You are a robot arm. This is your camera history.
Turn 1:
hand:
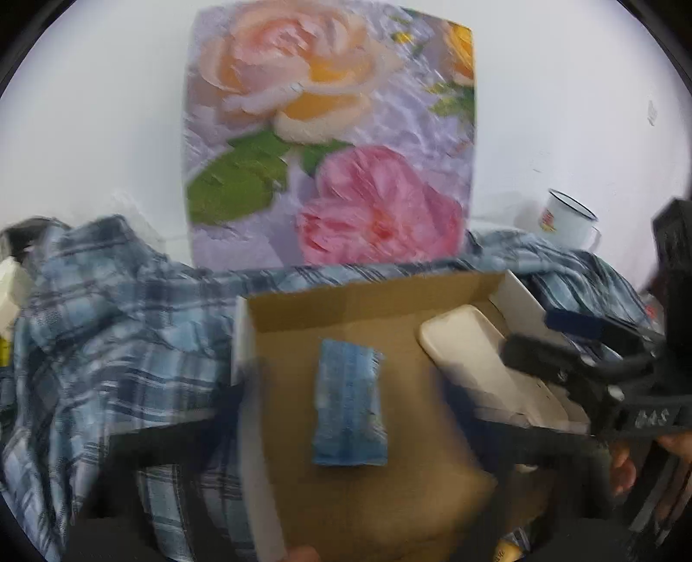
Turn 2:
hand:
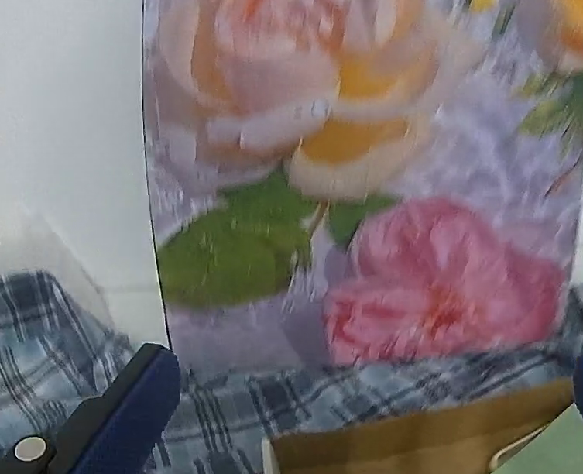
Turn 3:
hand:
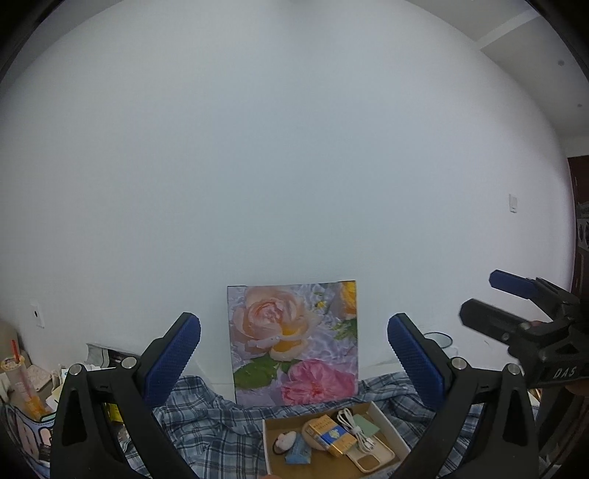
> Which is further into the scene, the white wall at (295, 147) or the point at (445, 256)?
point at (445, 256)
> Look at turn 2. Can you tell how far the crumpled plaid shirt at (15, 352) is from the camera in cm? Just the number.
27.6
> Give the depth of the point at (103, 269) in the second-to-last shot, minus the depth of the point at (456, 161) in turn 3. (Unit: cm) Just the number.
-23.5
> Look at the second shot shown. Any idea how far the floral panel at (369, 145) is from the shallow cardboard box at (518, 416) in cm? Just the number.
19.6
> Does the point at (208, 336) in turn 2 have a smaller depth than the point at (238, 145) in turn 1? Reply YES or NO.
NO
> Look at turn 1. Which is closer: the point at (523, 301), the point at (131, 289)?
point at (131, 289)
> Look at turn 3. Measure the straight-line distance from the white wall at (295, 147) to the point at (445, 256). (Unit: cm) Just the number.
58.0
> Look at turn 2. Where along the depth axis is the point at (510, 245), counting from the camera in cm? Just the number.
30.3
